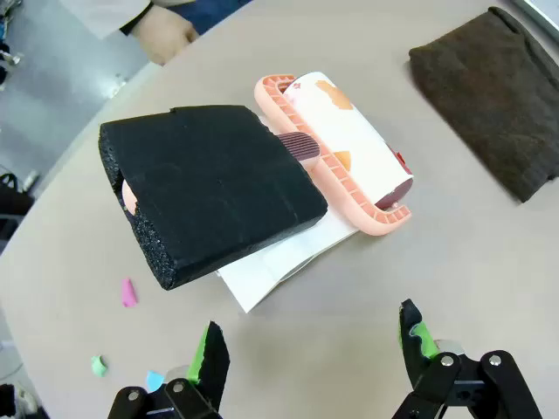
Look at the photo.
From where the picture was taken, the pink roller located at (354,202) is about 0.18 m away.
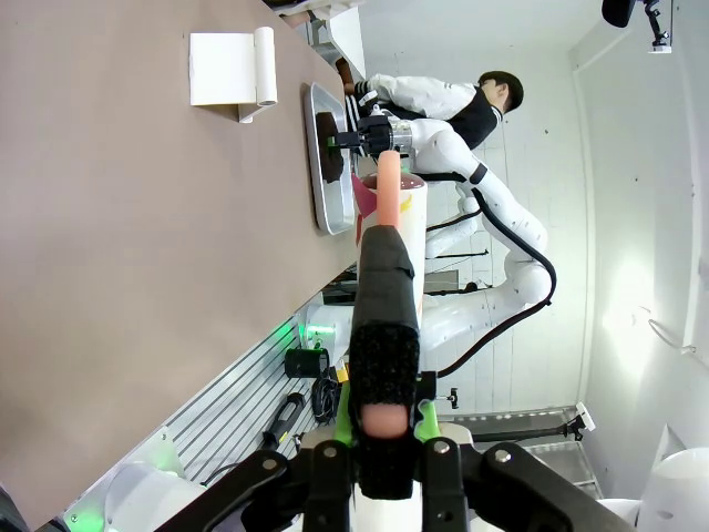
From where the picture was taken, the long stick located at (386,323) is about 0.10 m away.
